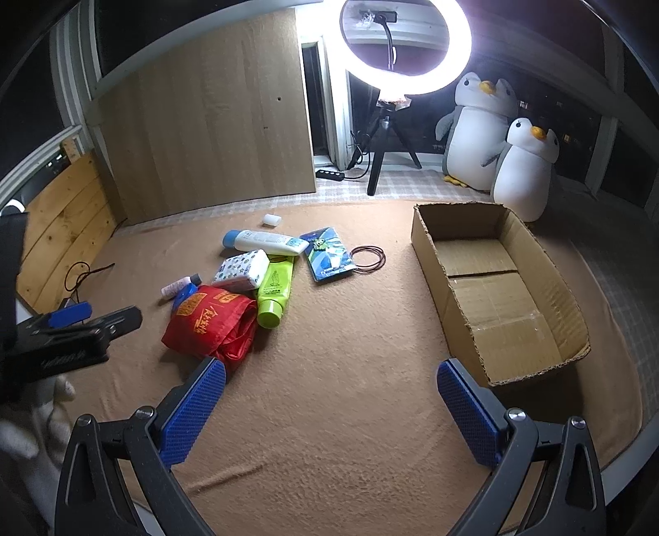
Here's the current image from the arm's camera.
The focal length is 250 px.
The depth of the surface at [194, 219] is 19.4 inches.
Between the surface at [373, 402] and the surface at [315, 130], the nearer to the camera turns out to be the surface at [373, 402].
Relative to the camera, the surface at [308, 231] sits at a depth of 16.1 inches.
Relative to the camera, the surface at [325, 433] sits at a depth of 8.3 inches.
